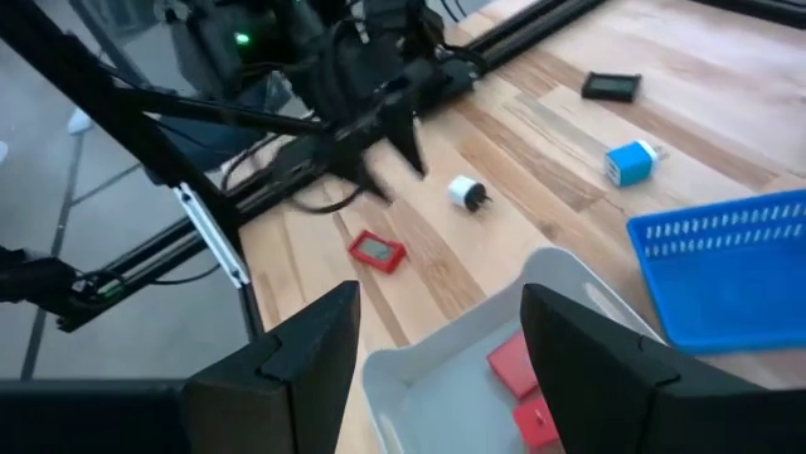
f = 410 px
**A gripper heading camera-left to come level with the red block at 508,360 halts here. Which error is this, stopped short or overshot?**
overshot

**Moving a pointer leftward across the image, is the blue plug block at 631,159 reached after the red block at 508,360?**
no

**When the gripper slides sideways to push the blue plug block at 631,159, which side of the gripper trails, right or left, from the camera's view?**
left

